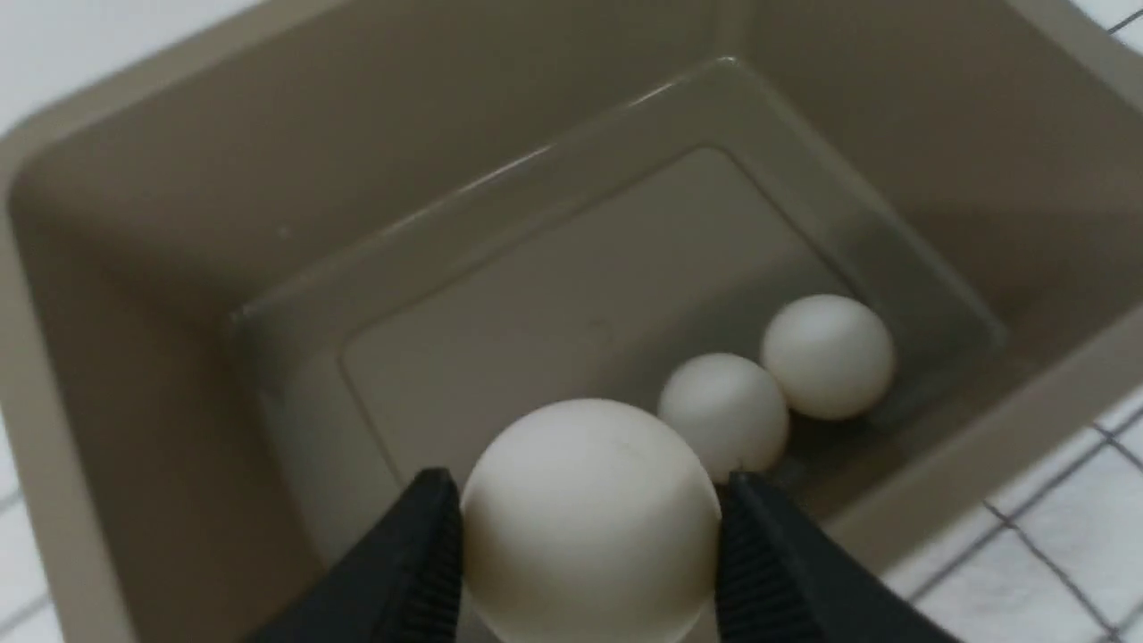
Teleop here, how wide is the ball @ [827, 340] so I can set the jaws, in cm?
3.8
